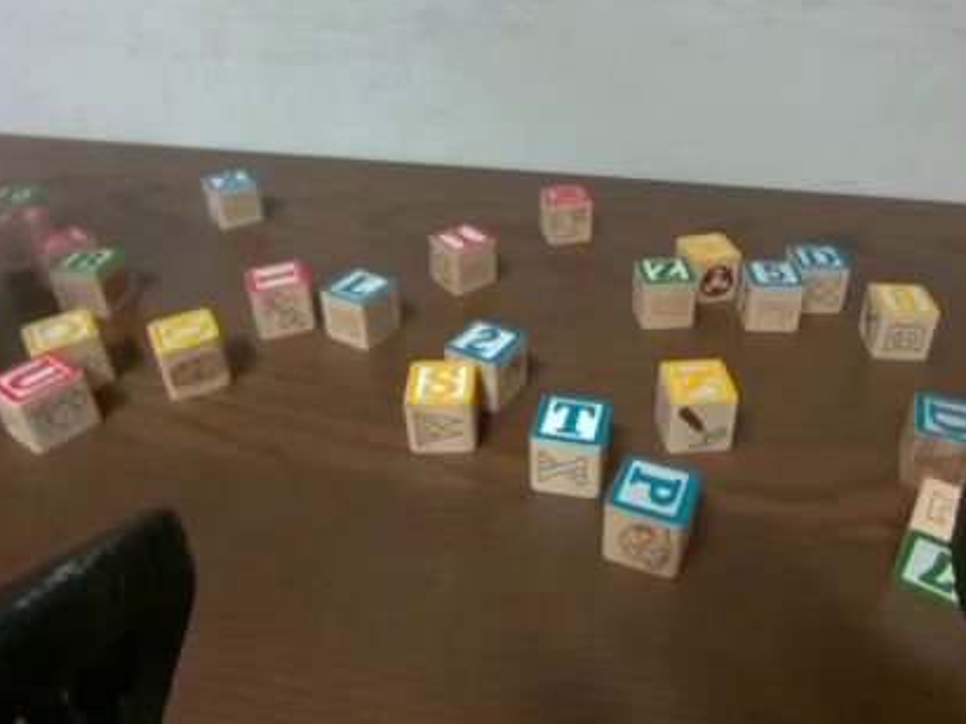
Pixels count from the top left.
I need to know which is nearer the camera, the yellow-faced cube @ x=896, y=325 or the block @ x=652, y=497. block
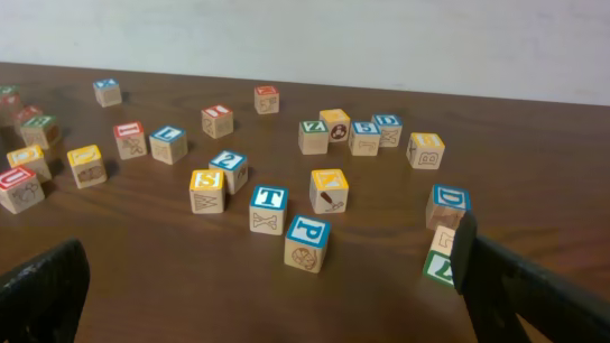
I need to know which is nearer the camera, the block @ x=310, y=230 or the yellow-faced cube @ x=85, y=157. block
